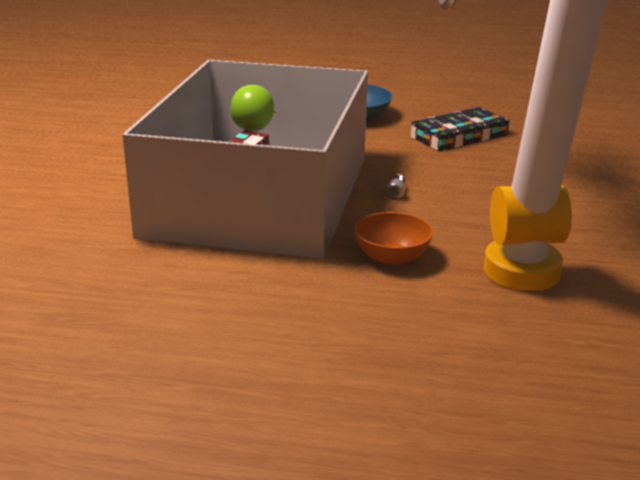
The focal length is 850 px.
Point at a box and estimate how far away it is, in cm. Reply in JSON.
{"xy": [459, 128], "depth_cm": 166.6}
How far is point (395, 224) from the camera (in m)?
1.309
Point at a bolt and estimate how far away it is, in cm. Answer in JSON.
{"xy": [396, 187], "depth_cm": 143.9}
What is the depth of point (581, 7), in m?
0.967
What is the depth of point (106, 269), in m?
1.232
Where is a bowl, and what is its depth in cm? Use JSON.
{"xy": [393, 235], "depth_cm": 130.7}
